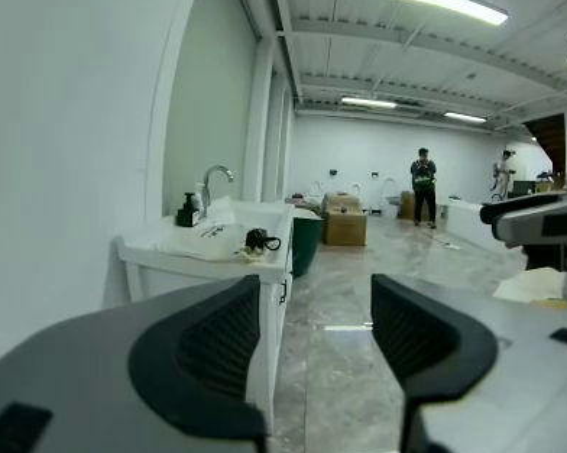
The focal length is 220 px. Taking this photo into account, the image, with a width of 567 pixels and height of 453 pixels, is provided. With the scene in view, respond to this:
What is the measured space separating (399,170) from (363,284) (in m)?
3.23

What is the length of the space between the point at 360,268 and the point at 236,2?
299.6 cm

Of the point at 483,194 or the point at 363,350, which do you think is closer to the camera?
the point at 363,350

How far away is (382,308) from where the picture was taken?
92 millimetres

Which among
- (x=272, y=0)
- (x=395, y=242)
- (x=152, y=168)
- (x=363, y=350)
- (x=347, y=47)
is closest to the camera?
(x=152, y=168)

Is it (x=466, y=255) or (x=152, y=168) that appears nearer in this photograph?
(x=152, y=168)

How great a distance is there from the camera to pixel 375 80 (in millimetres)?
3329

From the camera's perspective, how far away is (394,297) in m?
0.08

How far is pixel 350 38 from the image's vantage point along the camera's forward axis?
1953 mm

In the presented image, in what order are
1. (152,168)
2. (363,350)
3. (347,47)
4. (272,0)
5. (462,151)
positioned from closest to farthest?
(152,168), (363,350), (272,0), (347,47), (462,151)

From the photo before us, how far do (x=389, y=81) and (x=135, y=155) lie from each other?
4.48 m

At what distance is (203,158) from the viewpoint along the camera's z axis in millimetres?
1419

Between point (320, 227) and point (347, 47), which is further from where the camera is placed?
point (347, 47)

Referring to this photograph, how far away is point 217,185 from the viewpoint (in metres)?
1.74

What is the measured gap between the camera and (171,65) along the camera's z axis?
69.2 cm

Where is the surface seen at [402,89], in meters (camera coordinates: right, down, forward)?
(2.360, -2.676, 3.347)

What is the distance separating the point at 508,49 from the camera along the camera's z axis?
4.458 ft

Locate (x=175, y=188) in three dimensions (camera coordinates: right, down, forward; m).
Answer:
(-0.595, -0.184, 1.161)

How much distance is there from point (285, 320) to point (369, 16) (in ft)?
10.64

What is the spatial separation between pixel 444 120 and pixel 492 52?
217.9cm

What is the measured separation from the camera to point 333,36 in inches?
78.42

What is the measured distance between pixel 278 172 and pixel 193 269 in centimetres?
333.6

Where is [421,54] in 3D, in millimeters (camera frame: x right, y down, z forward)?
(2013, -2475, 2149)
